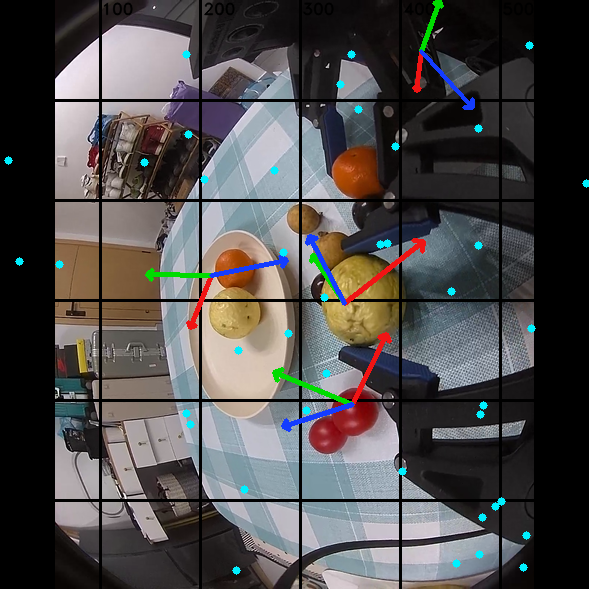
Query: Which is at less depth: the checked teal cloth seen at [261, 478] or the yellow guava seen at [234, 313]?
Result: the yellow guava
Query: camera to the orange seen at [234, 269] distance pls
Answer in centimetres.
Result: about 24.8 cm
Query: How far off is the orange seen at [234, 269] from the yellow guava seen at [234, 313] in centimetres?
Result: about 5.4 cm
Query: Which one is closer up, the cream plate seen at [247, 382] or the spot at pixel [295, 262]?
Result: the spot at pixel [295, 262]
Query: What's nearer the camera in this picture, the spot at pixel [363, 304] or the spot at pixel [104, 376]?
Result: the spot at pixel [363, 304]
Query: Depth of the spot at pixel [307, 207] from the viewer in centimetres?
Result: about 19.3 cm
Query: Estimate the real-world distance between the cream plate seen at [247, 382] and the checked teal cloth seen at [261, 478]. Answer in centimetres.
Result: about 16.2 cm
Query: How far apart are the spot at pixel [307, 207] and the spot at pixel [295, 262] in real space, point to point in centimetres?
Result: about 5.6 cm
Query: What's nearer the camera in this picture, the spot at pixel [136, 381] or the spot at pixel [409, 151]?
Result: the spot at pixel [409, 151]
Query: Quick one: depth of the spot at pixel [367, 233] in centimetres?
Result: about 8.9 cm
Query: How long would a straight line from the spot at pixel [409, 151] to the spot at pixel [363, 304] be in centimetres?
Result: about 7.5 cm
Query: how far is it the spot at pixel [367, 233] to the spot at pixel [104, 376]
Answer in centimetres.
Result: about 192.6 cm
